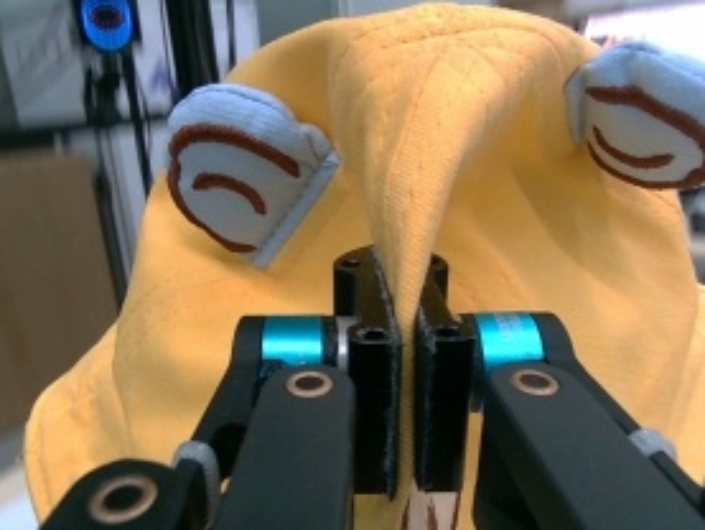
The spot at pixel (3, 192) lies at roughly 162 cm from the camera.
From where the picture was taken, the spot at pixel (601, 307) is about 17 cm away.
For the spot at pixel (235, 378) versus the spot at pixel (120, 77), the deeper object is the spot at pixel (120, 77).
The distance from the camera to the spot at pixel (339, 200) is 16 cm.
The spot at pixel (405, 319) is at a depth of 9 cm.
Relative to the camera, the spot at pixel (248, 279) sits at a depth of 18 cm.
